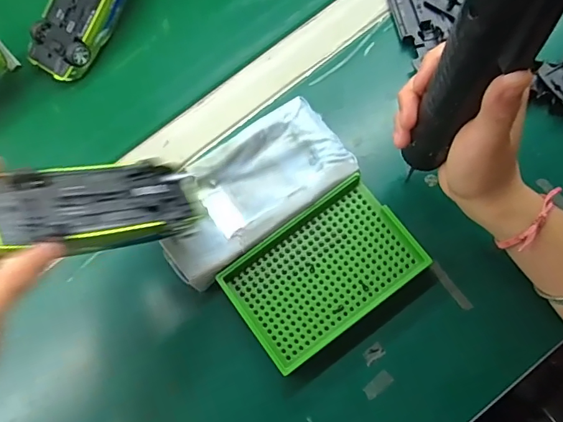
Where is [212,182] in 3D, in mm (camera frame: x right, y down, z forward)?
(-54, -22, 373)

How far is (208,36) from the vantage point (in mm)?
462

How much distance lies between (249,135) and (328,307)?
5.82 inches

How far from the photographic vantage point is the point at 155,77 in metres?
0.454

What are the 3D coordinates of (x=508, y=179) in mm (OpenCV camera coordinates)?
(142, -19, 283)

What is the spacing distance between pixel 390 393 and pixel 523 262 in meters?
0.136

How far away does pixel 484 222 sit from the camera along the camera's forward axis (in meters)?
0.307

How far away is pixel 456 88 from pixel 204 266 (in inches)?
8.32

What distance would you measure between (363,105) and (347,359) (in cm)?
21.7

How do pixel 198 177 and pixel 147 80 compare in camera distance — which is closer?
pixel 198 177

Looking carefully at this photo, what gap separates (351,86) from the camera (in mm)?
414

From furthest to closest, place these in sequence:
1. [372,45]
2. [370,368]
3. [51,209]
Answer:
[372,45], [370,368], [51,209]

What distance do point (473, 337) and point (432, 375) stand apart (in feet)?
0.140

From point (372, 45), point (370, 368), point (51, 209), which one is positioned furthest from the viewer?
point (372, 45)

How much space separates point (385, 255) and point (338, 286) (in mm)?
43

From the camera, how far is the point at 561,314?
0.322 metres

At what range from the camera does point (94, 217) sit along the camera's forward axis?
28.2 centimetres

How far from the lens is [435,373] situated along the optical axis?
13.24 inches

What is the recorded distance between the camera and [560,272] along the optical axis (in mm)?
310

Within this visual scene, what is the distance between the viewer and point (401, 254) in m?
0.351

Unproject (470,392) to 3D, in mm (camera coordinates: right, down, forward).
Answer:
(141, 135, 330)

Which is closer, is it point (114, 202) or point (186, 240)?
point (114, 202)

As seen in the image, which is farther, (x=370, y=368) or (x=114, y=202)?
(x=370, y=368)
